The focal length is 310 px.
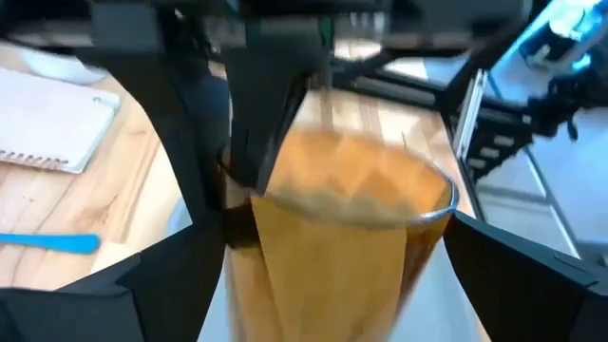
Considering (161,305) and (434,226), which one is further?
(434,226)

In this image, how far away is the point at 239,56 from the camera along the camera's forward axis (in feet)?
0.29

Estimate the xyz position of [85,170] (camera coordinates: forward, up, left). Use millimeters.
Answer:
(343, 4, 249)

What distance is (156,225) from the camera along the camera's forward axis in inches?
13.05

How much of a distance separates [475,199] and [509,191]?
0.91 metres

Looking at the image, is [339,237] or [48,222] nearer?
[339,237]

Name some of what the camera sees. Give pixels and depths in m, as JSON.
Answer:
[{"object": "spoon", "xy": [52, 243], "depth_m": 0.294}, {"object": "white dish", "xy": [63, 67], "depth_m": 0.385}]

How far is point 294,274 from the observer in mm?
101

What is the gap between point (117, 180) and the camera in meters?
0.35

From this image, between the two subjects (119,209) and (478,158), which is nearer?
(119,209)

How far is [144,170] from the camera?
0.36 metres

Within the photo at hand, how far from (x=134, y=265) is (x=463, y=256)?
0.296ft

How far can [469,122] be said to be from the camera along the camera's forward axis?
533mm

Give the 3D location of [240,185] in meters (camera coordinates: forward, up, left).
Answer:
(0.106, -0.004, 0.023)

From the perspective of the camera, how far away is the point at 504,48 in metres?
0.47

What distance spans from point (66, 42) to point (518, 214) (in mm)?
1399

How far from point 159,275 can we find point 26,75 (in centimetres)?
46.4

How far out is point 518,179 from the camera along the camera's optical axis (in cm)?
126.8
